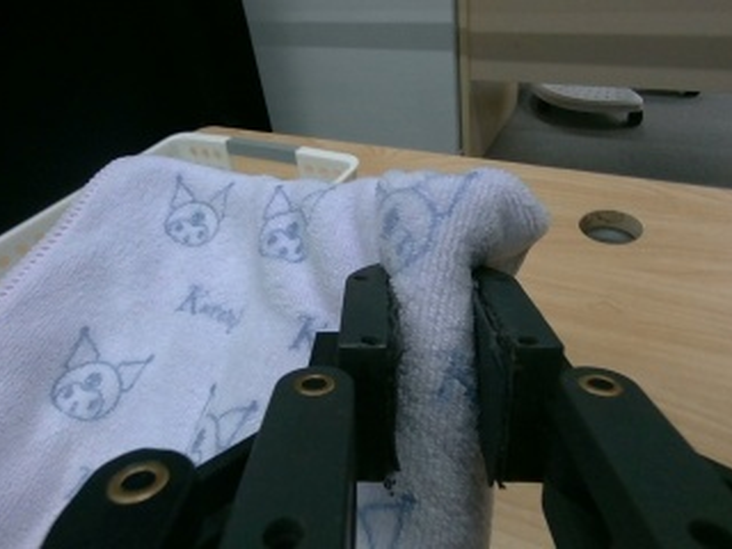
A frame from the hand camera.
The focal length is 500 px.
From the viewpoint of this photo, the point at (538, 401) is 2.9 inches away.
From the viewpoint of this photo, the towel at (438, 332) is 3.4 inches away.
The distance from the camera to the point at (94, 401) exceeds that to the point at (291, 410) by 2.7 inches.
